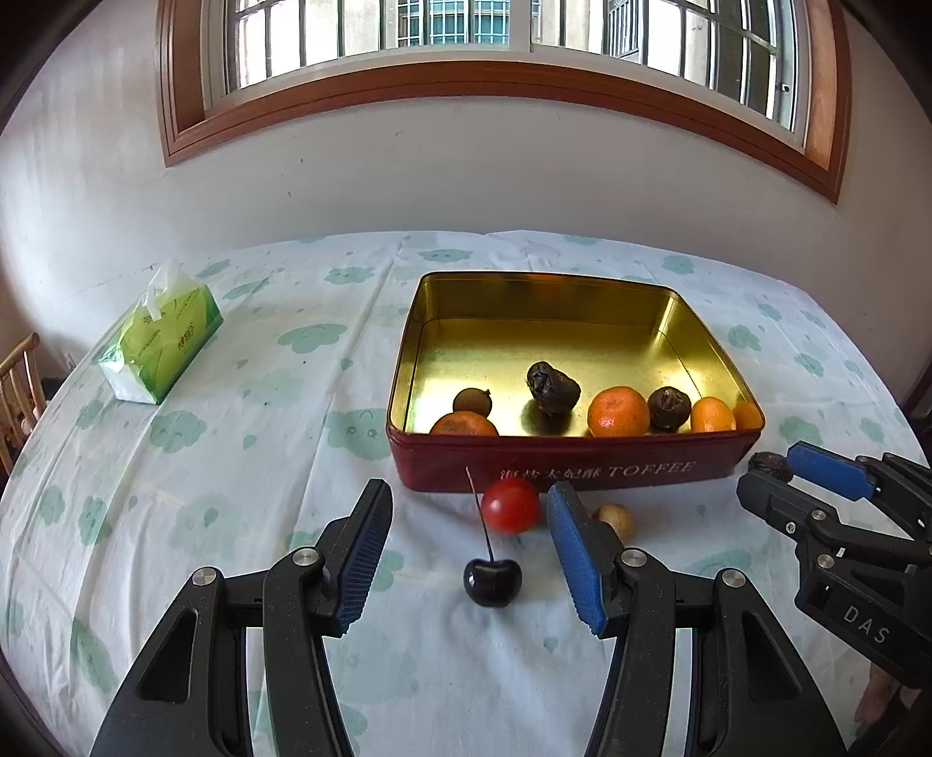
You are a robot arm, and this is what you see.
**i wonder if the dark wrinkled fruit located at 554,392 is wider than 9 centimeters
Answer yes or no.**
No.

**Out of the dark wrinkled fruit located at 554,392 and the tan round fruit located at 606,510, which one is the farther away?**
dark wrinkled fruit

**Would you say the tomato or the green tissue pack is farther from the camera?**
green tissue pack

